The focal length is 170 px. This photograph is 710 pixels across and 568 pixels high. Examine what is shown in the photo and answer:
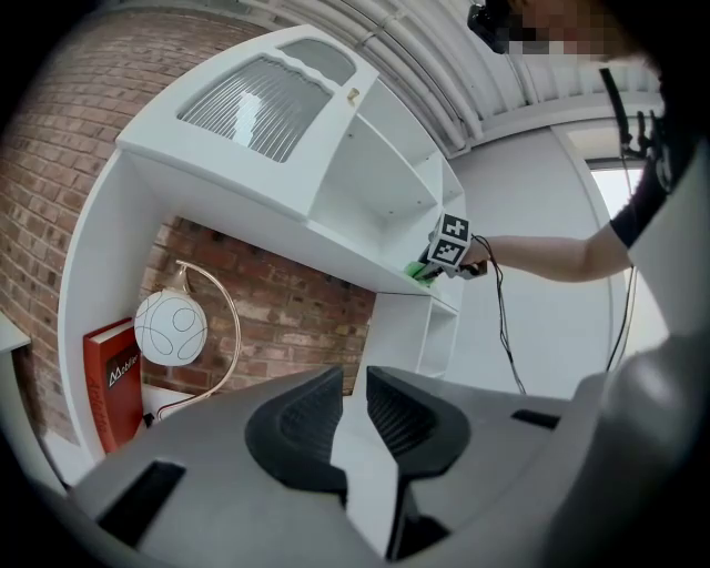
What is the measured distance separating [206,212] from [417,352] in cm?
61.1

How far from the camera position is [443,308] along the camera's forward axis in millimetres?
551

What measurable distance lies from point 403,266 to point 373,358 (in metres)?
0.342

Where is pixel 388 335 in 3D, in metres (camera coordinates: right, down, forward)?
(0.122, 0.177, 0.547)

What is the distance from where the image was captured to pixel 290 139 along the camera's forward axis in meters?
0.197

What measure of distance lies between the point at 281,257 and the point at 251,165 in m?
0.360

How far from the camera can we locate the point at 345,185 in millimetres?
551

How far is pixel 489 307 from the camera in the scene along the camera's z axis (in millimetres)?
807

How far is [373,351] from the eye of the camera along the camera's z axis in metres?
0.576

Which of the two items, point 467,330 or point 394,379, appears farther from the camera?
point 467,330

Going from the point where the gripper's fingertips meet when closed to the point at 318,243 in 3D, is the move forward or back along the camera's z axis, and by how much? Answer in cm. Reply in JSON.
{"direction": "forward", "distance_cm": 18.4}

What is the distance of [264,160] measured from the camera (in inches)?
6.93

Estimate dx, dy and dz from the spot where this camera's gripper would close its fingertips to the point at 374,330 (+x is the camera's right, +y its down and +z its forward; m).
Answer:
(0.072, 0.119, 0.494)

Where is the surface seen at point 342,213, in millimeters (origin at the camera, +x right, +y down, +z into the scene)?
(-37, -246, 561)

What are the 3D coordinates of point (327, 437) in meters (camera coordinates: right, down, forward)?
(-0.017, 0.103, 0.088)

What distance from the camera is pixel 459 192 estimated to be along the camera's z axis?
0.751 meters

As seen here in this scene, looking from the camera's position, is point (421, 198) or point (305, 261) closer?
point (305, 261)

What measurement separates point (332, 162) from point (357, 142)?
115 mm

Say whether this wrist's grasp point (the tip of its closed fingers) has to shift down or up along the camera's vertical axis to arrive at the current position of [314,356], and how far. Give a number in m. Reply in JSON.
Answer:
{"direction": "down", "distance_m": 0.213}

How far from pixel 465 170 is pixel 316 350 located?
1751mm

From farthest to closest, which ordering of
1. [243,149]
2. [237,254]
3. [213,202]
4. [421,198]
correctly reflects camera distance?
[421,198], [237,254], [213,202], [243,149]

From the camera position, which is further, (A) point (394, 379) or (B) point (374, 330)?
(B) point (374, 330)

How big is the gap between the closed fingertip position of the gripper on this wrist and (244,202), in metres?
0.244

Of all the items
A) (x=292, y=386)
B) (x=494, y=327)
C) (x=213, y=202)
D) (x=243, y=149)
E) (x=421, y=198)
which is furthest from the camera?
(x=494, y=327)

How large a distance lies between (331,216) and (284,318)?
369 millimetres

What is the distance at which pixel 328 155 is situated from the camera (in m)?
0.231

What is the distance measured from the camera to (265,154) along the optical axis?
17.9 centimetres
